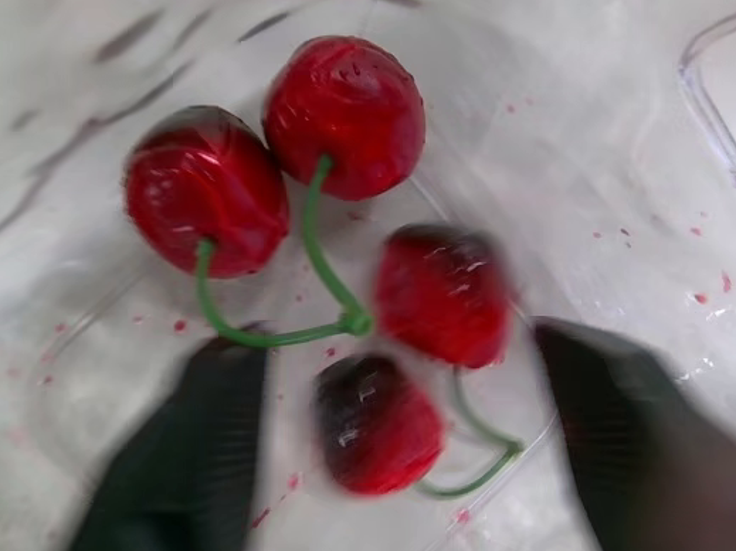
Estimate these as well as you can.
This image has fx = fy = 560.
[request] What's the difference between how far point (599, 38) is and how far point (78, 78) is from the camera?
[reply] 1.1 inches
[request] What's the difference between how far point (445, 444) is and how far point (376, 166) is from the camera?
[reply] 1.5 inches
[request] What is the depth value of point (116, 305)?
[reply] 4.7 inches
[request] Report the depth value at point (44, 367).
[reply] 4.6 inches
